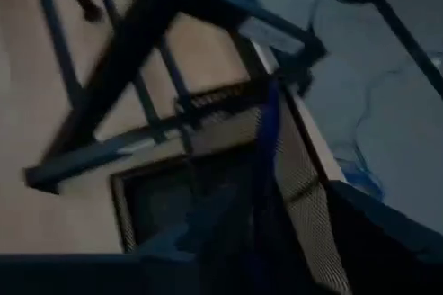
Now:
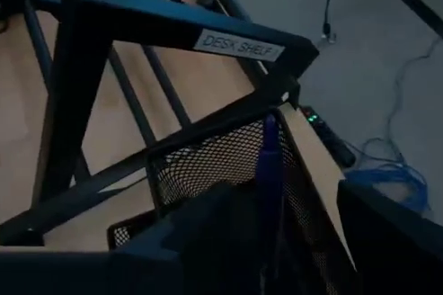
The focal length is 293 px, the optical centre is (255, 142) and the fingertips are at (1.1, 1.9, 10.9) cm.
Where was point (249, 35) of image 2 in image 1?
[281, 28]
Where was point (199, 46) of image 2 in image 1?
[242, 30]
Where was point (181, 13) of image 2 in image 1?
[236, 0]
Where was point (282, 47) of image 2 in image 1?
[302, 43]
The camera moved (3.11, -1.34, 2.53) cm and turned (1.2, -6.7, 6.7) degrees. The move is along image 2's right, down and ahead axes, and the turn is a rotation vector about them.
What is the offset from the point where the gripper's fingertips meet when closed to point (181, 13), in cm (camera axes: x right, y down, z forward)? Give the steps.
Same point in image 1: (236, 0)
Lens distortion: small
Corrected for the turn = (236, 0) rotated by (-1.2, 6.7, -6.7) degrees = (254, 9)
Shift in x = 254 - 181 = 73 px
Pixels from centre = 254 - 255 = -1 px
Depth = (focal length * move right - pixels from centre * move ahead) / shift = (293 * 3.11 - (-1) * 2.53) / 73 = (911.23 - (-2.53)) / 73 = 913.76 / 73 = 12.5 cm
Right of the camera = (x - centre x) * depth / focal length = (181 - 255) * 12.5 / 293 = -3.2 cm
Down from the camera = (y - centre y) * depth / focal length = (13 - 142) * 12.5 / 293 = -5.5 cm
Offset = (right, down, depth) - fingertips = (-3.2, -5.5, 12.5) - (1.1, 1.9, 10.9) = (-4.3, -7.4, 1.6) cm
If I closed now, would that point be between the fingertips? no
